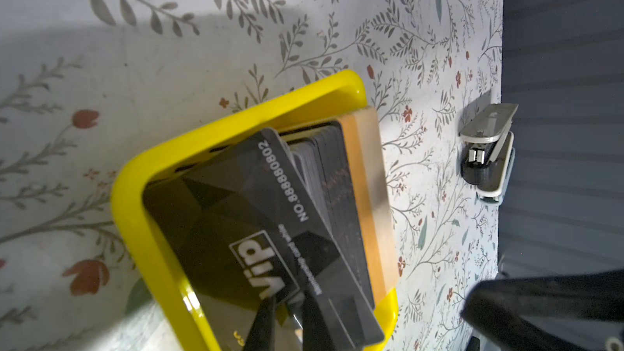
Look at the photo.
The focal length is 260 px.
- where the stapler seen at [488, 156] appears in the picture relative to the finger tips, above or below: above
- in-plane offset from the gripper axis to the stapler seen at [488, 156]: right: 245 mm and down: 48 mm
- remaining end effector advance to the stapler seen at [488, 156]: 223 mm
